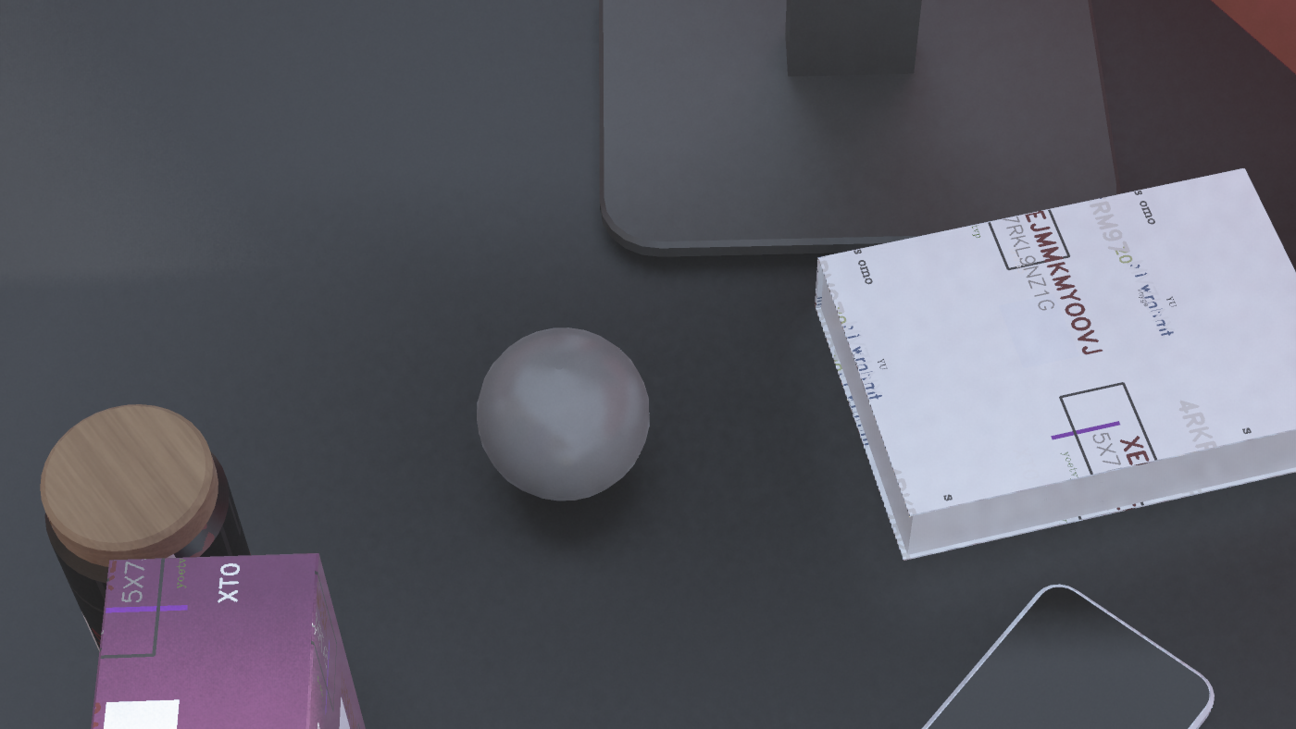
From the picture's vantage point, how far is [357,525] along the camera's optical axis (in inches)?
37.39

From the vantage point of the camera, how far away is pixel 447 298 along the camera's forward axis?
1.01 meters

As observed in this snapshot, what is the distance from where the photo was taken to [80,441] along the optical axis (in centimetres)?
80.5

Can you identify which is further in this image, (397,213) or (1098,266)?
(397,213)

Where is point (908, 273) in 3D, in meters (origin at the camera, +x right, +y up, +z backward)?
(0.104, 0.036, -0.970)

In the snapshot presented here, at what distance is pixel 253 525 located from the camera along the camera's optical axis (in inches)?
37.42

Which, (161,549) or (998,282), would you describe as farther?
(998,282)

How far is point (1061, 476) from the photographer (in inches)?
36.04

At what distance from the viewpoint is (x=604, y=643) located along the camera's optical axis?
91.9cm

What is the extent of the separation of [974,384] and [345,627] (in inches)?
10.19

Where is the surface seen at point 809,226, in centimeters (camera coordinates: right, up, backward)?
(6.7, 5.8, -101.5)

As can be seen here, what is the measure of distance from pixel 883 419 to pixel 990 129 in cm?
17.4

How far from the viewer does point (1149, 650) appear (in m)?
0.90

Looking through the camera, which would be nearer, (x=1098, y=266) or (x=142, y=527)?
(x=142, y=527)

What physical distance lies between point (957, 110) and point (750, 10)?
106mm

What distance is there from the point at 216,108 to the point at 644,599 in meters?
0.31

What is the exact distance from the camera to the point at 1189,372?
37.04 inches
